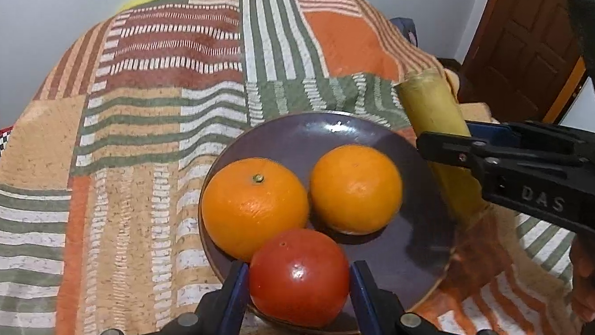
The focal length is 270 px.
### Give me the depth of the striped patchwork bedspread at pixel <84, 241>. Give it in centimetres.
17.3 centimetres

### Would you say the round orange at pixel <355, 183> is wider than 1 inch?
Yes

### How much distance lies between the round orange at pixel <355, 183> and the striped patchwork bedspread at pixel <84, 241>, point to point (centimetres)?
22.0 centimetres

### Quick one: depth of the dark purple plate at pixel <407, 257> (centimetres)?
18.2 centimetres

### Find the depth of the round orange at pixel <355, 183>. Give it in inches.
6.7 inches

